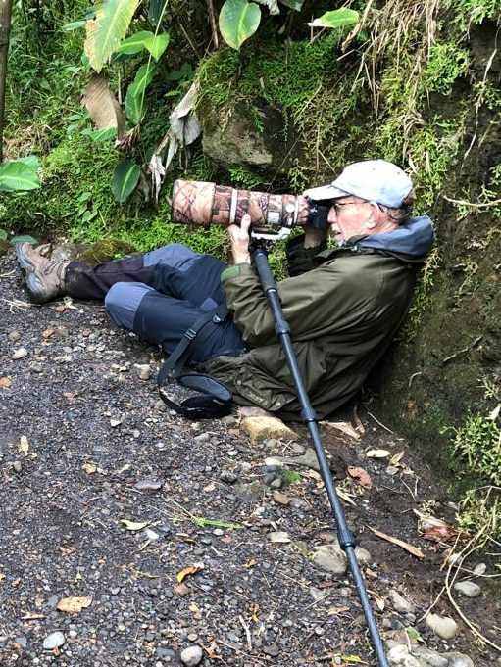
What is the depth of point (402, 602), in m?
2.943
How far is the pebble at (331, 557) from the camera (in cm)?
304.7
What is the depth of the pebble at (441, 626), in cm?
288.1
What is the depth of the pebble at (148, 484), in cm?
331.8
